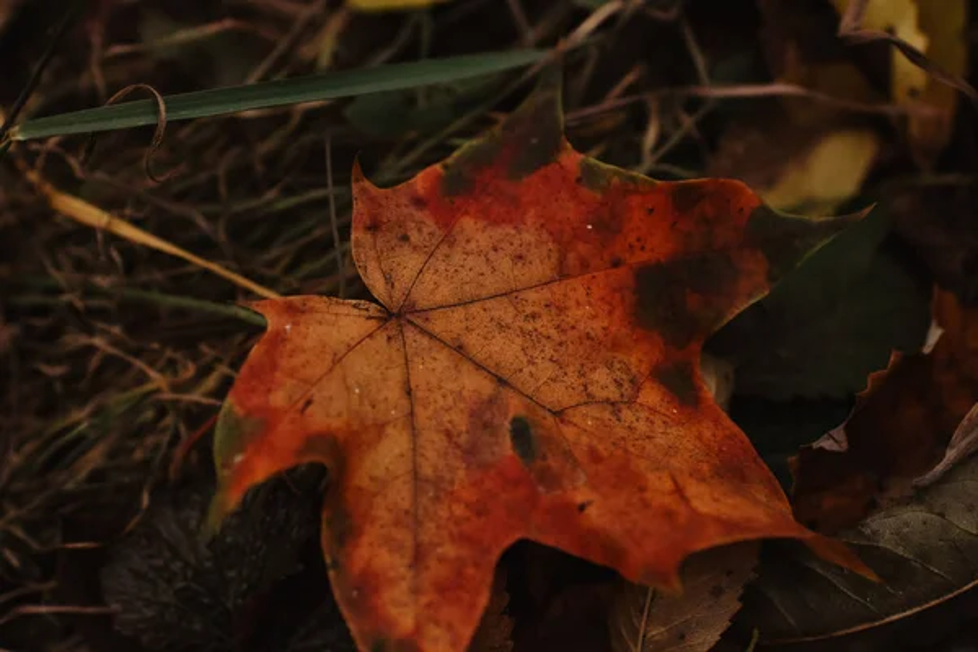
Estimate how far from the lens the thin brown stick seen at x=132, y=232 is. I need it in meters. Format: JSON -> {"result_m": 0.239}
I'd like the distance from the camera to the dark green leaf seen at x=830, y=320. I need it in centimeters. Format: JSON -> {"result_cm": 23.4}
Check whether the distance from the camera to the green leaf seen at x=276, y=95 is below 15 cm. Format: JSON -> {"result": false}
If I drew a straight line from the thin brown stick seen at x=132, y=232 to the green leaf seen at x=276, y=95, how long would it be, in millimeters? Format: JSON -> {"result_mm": 41}
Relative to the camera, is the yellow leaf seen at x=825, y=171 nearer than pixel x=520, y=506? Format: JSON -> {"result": false}
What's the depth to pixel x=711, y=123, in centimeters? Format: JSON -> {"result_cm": 25.5}
